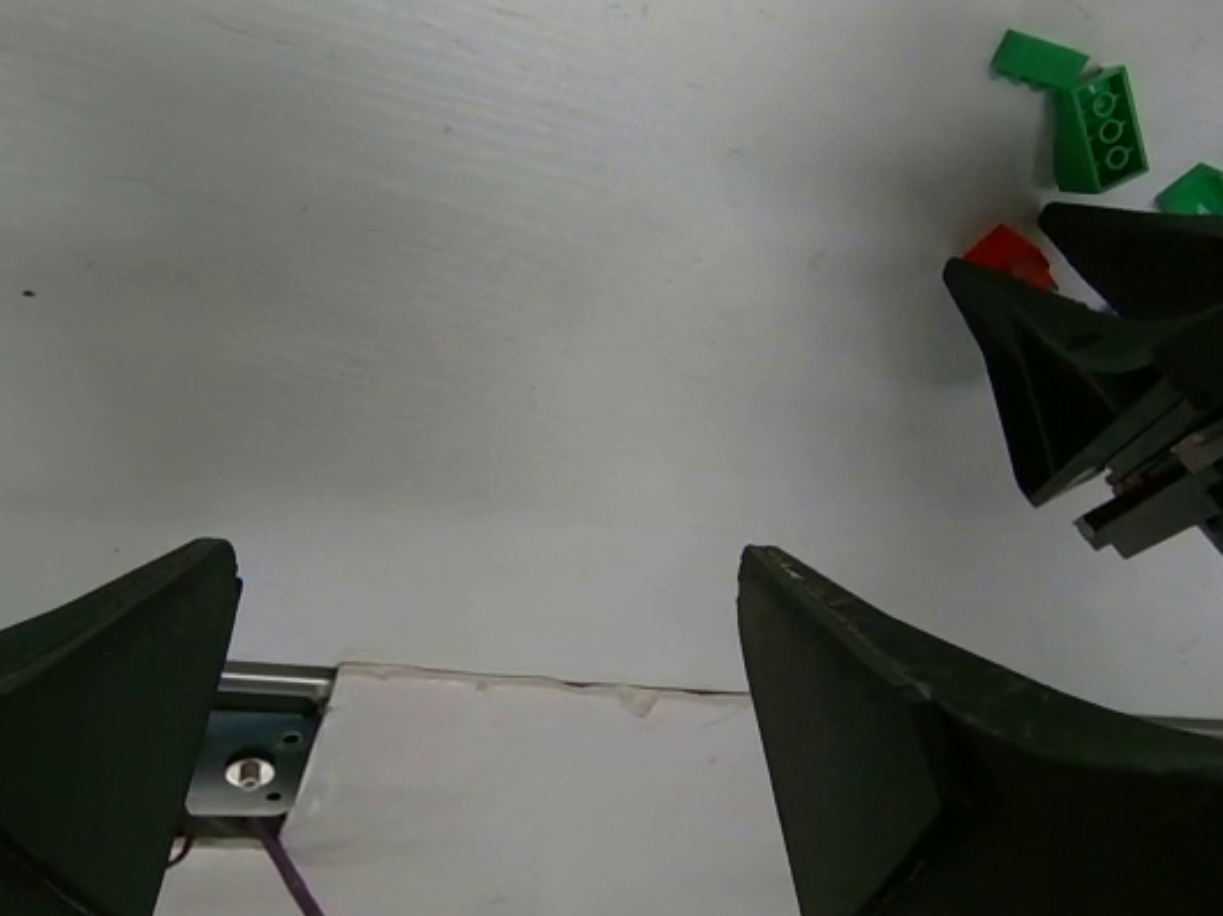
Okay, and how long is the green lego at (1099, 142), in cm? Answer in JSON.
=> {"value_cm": 3.2}
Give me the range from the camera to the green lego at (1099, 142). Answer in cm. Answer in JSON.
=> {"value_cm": 26.1}
